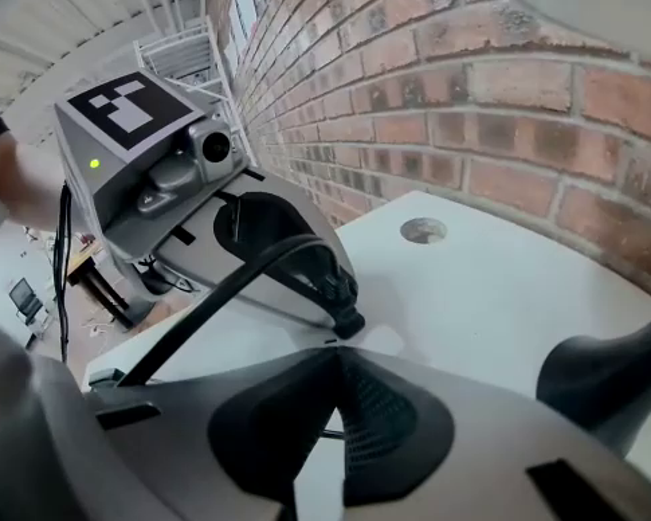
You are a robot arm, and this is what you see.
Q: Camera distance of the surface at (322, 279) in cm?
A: 13 centimeters
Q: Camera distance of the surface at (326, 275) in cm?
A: 13 centimeters
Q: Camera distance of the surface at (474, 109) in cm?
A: 16 centimeters
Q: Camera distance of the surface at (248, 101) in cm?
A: 95 centimeters
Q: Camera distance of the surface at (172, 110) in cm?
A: 10 centimeters
